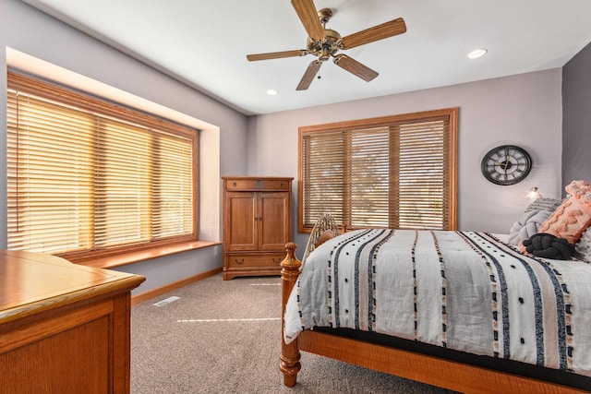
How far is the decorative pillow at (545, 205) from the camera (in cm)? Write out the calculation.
Edges: (525, 211), (562, 200)
Actual size ≈ 30.2 cm
Size in the image = √((562 - 525)² + (211 - 200)²) = 39 px
Focal length ≈ 260 px
Distance = focal length · actual size / size in the image = 260 · 30.2 / 39 = 201.3 cm
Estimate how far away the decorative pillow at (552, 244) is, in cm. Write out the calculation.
Edges: (522, 242), (575, 251)
Actual size ≈ 27.4 cm
Size in the image = √((575 - 522)² + (251 - 242)²) = 54 px
Distance = focal length · actual size / size in the image = 260 · 27.4 / 54 = 131.9 cm
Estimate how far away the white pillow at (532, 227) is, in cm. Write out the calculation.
Edges: (510, 245), (546, 210)
Actual size ≈ 34.8 cm
Size in the image = √((546 - 510)² + (245 - 210)²) = 50 px
Distance = focal length · actual size / size in the image = 260 · 34.8 / 50 = 181.0 cm
